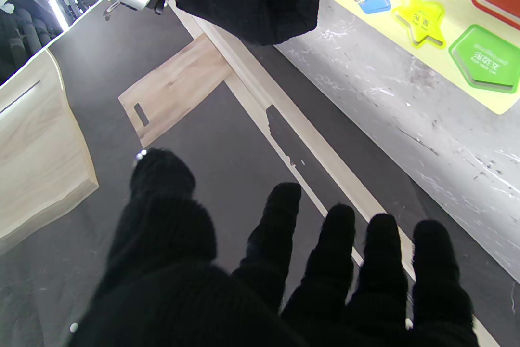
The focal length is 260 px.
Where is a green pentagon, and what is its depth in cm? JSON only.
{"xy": [488, 60], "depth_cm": 16.2}
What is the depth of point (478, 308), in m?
0.397
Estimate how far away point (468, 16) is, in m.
0.153
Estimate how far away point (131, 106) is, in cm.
69.8
